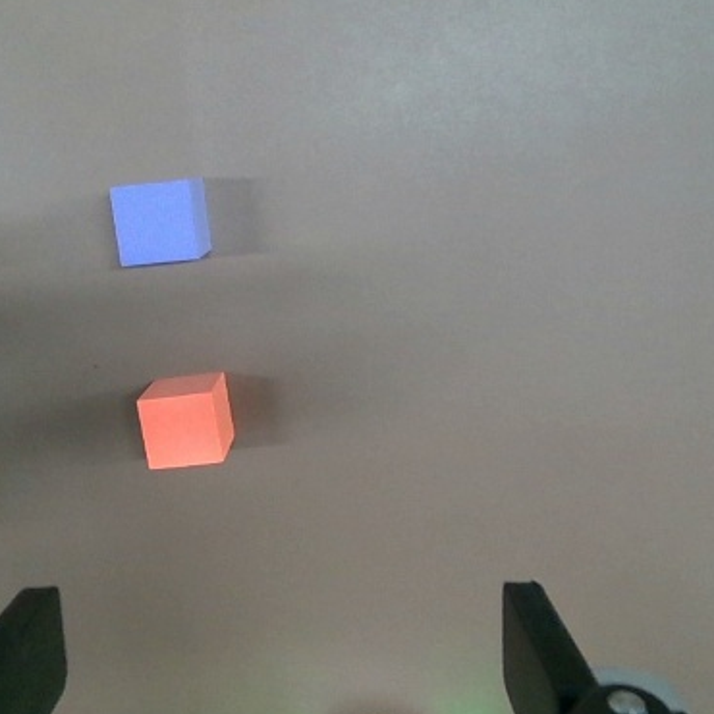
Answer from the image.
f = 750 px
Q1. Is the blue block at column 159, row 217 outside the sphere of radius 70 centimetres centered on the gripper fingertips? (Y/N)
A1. N

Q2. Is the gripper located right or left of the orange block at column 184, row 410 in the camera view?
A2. Right

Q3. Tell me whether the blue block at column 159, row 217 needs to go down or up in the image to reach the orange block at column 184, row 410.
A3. Down

